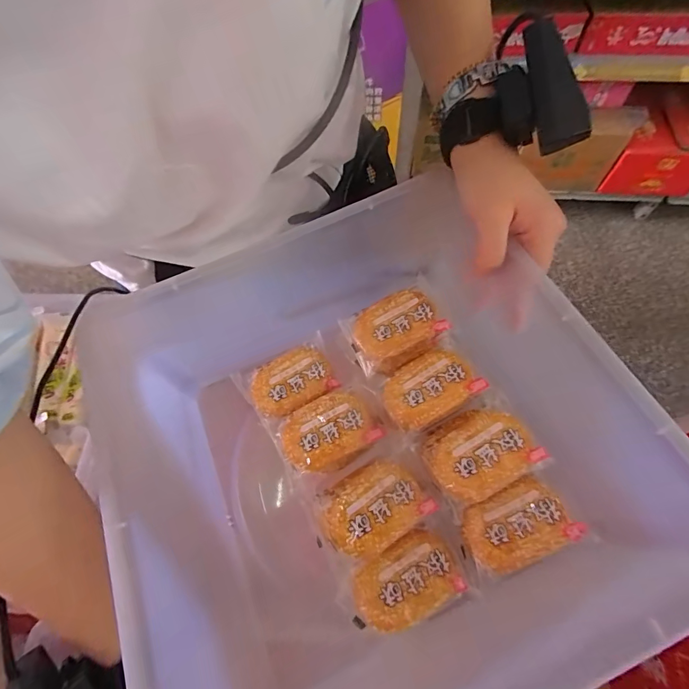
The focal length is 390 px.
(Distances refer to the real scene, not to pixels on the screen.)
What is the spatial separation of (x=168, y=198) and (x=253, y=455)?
229mm

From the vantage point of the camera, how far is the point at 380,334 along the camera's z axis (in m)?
0.35

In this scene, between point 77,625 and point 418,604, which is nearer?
point 77,625

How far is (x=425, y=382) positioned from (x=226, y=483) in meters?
0.20

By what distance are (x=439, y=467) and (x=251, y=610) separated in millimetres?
176

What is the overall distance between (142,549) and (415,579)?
0.18 m

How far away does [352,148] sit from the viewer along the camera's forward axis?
1.138 ft

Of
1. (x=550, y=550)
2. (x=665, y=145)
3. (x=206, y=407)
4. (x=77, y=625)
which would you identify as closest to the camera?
(x=77, y=625)

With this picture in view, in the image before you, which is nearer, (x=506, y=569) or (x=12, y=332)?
(x=12, y=332)

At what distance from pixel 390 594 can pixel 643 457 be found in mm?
185

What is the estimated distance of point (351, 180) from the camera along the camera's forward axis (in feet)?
1.31

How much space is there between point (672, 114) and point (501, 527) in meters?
1.58

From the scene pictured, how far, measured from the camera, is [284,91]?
7.47 inches

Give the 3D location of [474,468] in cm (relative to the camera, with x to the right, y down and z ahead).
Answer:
(9.7, 9.3, 29.1)

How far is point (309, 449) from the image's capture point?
31.5 centimetres

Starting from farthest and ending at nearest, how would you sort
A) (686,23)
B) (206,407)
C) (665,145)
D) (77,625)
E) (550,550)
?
(665,145)
(686,23)
(206,407)
(550,550)
(77,625)

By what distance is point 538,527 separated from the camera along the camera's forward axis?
27.8 cm

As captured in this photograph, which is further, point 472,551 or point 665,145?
point 665,145

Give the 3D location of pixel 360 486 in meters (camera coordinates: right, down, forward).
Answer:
(0.012, 0.110, 0.300)

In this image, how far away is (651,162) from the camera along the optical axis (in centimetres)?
131.3

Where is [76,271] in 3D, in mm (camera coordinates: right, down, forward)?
(-288, -78, 418)

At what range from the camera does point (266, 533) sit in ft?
1.09

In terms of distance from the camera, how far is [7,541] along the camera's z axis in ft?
0.72
